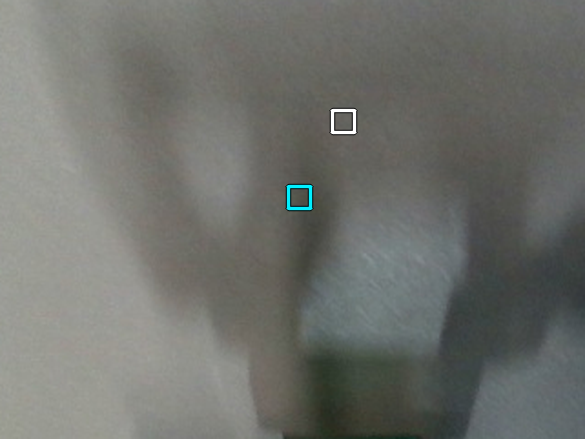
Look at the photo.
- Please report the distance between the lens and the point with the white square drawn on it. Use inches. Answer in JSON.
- {"result_in": 5.5}
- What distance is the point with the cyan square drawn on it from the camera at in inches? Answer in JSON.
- {"result_in": 5.9}
